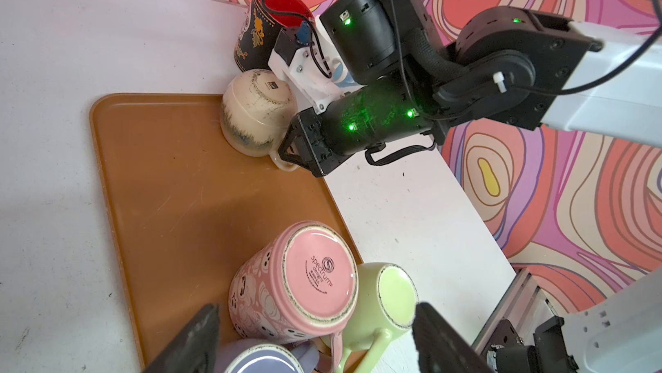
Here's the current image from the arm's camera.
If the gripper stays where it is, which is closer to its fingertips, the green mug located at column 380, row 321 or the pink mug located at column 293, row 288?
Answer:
The pink mug.
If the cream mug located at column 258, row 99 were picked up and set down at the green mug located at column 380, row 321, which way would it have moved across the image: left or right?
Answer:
Right.
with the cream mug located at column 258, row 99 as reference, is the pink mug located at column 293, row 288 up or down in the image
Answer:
Down.
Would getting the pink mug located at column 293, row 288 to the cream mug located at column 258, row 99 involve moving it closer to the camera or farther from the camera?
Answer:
Farther.
